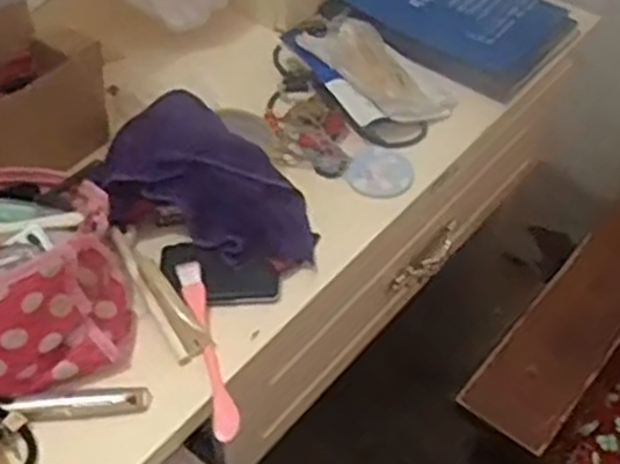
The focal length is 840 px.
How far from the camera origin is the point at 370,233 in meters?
0.741

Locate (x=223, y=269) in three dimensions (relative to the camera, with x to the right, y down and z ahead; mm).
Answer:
(-69, 29, 680)

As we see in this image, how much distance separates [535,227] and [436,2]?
641 millimetres

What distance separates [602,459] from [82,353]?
58.8 cm

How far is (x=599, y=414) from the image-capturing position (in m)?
0.941

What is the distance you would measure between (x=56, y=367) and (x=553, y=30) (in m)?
0.631

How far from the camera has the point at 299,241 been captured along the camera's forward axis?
2.346ft

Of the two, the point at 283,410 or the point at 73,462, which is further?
the point at 283,410

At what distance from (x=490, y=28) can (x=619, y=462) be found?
0.498 meters

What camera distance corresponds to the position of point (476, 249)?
150.5cm

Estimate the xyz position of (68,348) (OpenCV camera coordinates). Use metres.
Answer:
(-0.171, 0.083, 0.614)

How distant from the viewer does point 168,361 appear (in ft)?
2.100

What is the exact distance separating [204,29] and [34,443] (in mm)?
485

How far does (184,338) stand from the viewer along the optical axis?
2.133 ft

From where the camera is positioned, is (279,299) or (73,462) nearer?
(73,462)

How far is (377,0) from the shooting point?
91.6 cm

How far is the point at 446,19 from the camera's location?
906mm

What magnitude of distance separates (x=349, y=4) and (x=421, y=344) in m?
0.776

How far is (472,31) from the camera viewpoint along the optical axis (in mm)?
891

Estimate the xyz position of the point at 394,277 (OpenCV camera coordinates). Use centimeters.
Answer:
(8.5, 4.4, 83.2)

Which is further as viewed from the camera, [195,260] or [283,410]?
[283,410]

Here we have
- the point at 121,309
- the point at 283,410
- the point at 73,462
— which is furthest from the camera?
the point at 283,410

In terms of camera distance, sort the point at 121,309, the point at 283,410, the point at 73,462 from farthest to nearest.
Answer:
the point at 283,410
the point at 121,309
the point at 73,462
